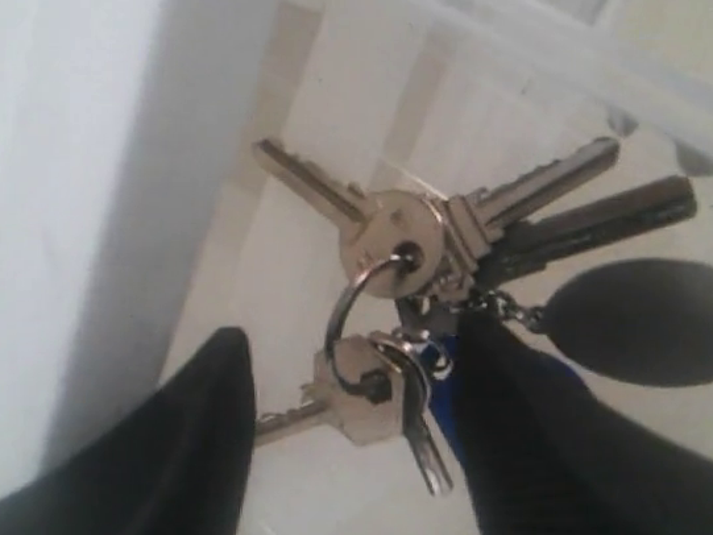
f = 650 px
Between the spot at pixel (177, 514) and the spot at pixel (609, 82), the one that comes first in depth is the spot at pixel (177, 514).
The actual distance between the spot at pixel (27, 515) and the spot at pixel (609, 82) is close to 26.2 cm.
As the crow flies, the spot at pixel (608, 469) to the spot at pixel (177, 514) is 4.8 cm.
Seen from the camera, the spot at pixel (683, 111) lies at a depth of 25.5 cm.
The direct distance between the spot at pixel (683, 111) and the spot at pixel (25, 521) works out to 26.4 cm.
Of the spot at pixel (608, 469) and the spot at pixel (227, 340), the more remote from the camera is the spot at pixel (227, 340).
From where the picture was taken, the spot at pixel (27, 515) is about 6.4 cm away.
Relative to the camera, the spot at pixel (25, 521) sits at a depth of 6.2 cm.
